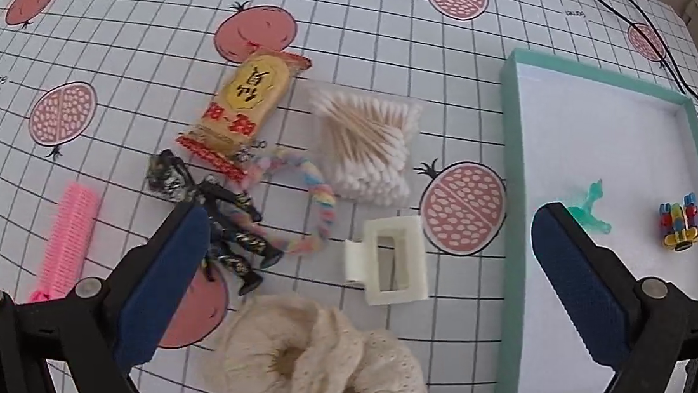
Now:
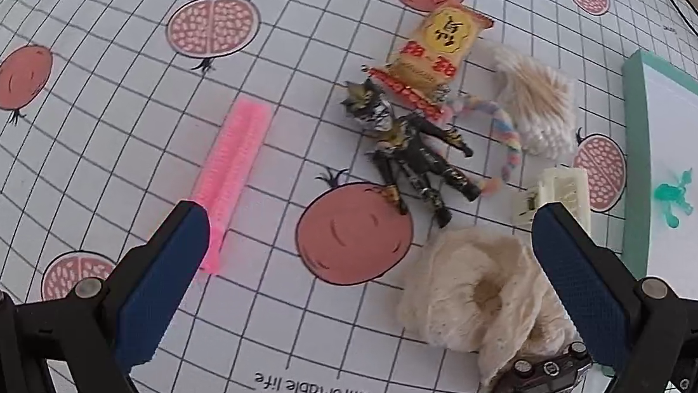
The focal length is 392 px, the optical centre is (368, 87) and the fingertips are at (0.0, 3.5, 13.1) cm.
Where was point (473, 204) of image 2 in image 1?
[287, 264]
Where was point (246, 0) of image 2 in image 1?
[87, 84]
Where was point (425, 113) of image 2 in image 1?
[229, 176]
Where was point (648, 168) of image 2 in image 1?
[522, 195]
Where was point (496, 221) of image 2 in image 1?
[317, 281]
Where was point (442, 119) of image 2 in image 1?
[248, 179]
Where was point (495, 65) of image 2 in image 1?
[311, 109]
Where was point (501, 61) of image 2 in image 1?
[315, 104]
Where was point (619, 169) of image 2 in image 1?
[495, 199]
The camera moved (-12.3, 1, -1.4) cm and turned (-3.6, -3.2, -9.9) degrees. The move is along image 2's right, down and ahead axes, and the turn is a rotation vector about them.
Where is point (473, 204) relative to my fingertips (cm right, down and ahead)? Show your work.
Same point in image 1: (287, 264)
Lens distortion: too large to triangulate
Depth by eye ≈ 24.5 cm
Right of the camera ≈ 7.0 cm
Down from the camera ≈ 7.7 cm
From the fingertips = (right, down, depth) - fingertips = (7.0, 7.7, 24.5) - (0.0, 3.5, 13.1) = (7.0, 4.2, 11.4) cm
Between the fingers? no
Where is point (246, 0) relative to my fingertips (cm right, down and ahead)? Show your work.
Same point in image 1: (87, 84)
Lens distortion: too large to triangulate
Depth by eye ≈ 30.0 cm
Right of the camera ≈ -9.8 cm
Down from the camera ≈ -7.0 cm
From the fingertips = (right, down, depth) - fingertips = (-9.8, -7.0, 30.0) - (0.0, 3.5, 13.1) = (-9.8, -10.5, 16.9) cm
Between the fingers? no
